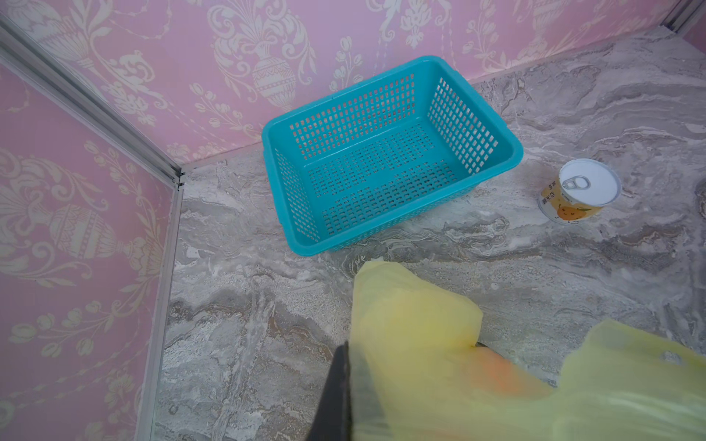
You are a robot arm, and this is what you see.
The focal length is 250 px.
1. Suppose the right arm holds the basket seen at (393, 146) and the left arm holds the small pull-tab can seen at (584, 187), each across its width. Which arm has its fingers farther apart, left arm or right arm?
Right arm.
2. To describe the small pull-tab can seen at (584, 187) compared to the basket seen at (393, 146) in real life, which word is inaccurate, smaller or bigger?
Bigger.
